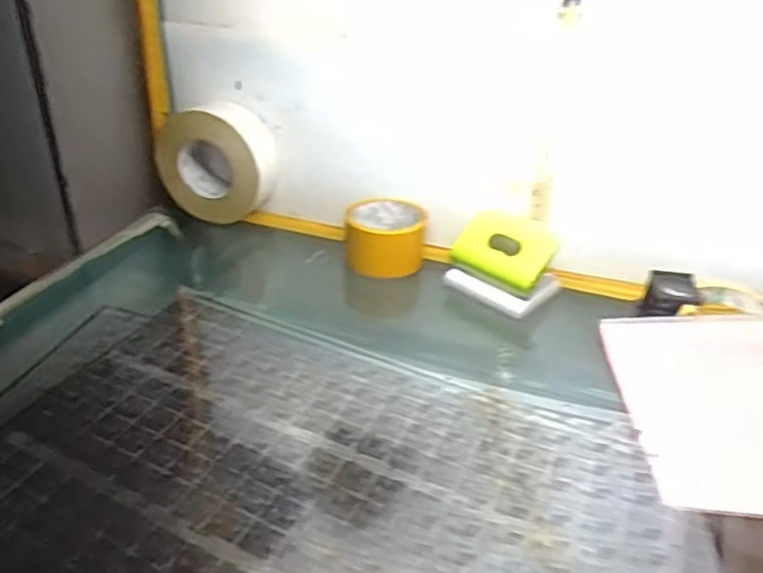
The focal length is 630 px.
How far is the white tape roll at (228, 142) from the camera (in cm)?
77.8
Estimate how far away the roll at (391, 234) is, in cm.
72.6
